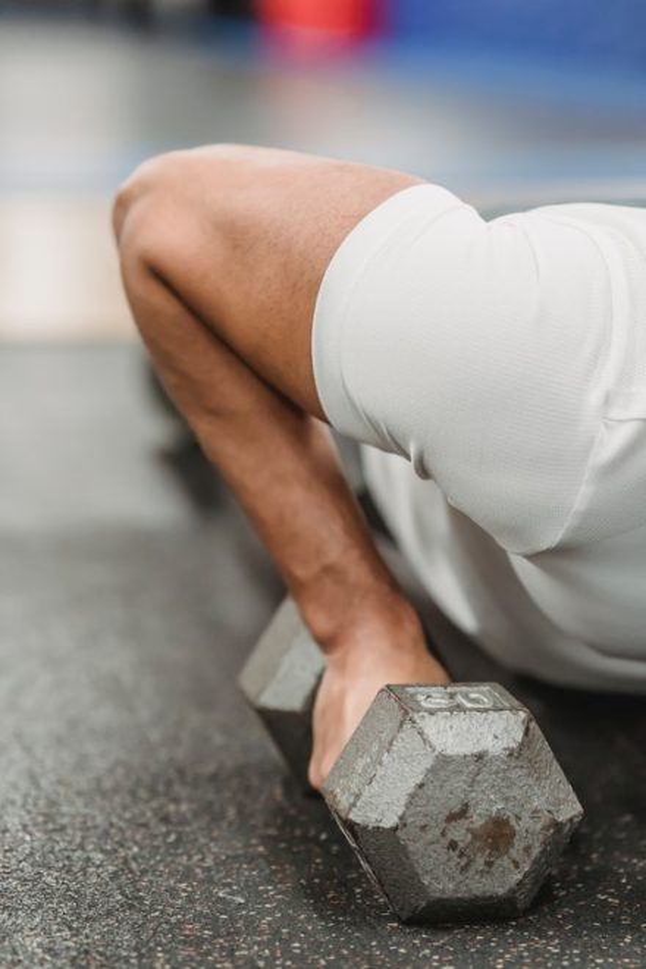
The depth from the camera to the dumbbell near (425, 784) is 1.5 m.
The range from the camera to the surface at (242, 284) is 1.6 m.
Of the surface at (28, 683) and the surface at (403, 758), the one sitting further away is the surface at (28, 683).
